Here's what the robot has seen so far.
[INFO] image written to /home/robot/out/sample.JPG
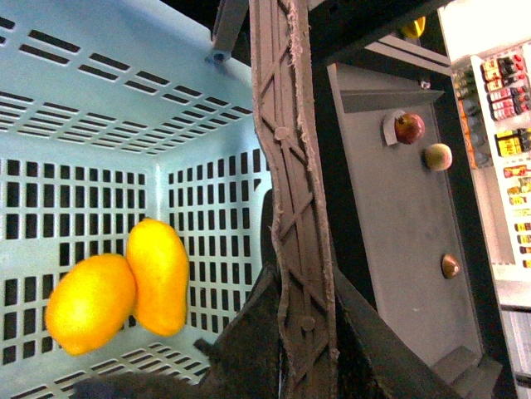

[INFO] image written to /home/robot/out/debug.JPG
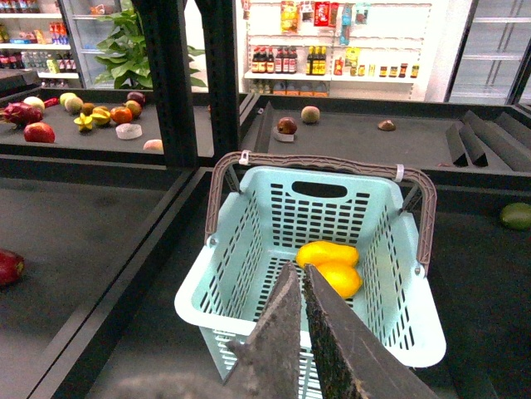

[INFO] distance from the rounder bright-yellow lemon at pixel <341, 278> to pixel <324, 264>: 5.0 centimetres
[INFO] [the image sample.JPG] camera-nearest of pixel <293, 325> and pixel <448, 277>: pixel <293, 325>
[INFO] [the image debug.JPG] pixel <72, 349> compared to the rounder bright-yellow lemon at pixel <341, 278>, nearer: pixel <72, 349>
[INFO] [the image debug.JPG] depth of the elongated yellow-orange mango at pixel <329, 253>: 64.0 centimetres
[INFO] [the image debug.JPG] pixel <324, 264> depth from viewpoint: 62.8 centimetres
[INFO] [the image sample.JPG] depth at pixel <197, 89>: 23.4 centimetres
